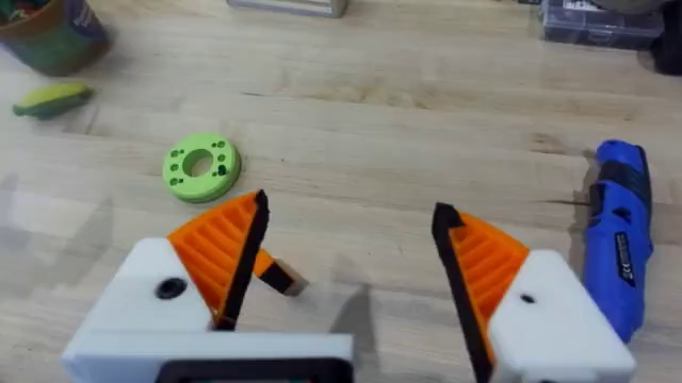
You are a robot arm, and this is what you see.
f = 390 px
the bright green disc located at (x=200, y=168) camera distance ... 48 centimeters.
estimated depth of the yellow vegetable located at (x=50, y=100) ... 52 centimeters.
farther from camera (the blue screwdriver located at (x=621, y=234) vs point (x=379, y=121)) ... Point (x=379, y=121).
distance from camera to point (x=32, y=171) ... 50 centimeters.
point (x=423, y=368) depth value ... 36 centimeters.
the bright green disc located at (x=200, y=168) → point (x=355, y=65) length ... 24 centimeters.
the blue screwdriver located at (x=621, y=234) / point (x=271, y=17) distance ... 52 centimeters.
